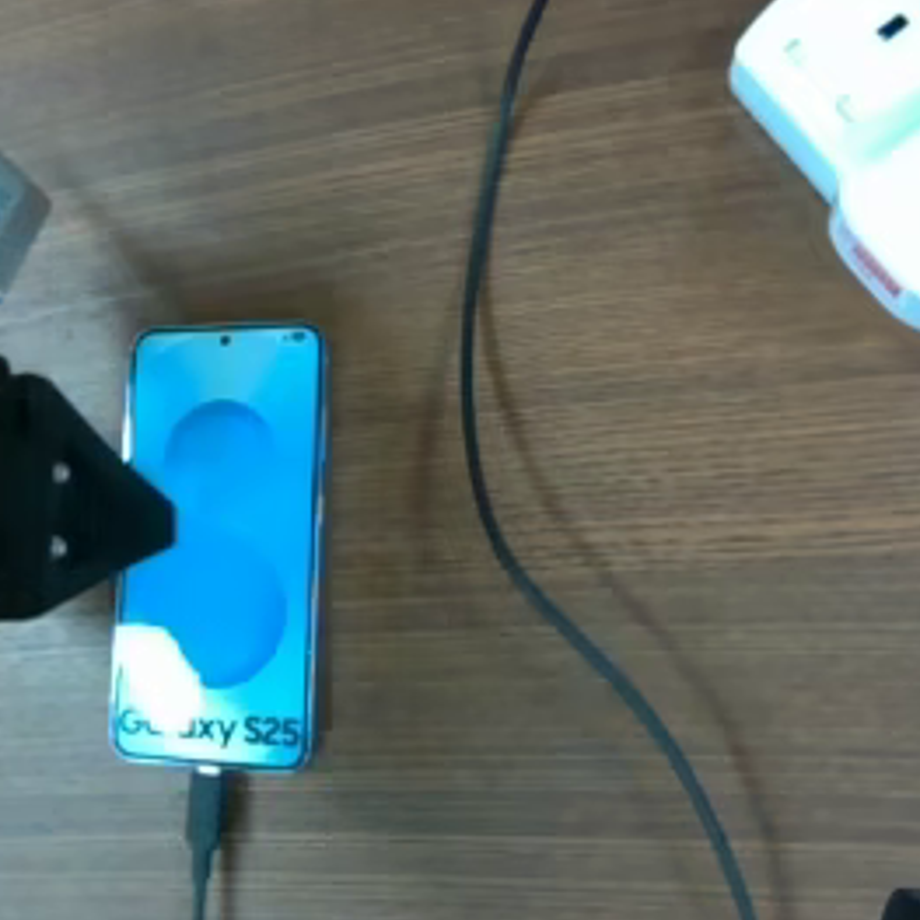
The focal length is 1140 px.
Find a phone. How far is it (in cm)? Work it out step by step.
Position in the image: (211, 704)
Edges: (210, 763), (227, 326)
Size in pixels = sqrt((227 - 210)**2 + (763 - 326)**2) = 437 px
Actual size ~ 14.5 cm
Depth = focal length * actual size / size in pixels = 1140 * 14.5 / 437 = 37.8 cm
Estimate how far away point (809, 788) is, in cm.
32.9
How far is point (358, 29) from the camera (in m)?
0.387
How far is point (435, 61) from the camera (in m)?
0.378
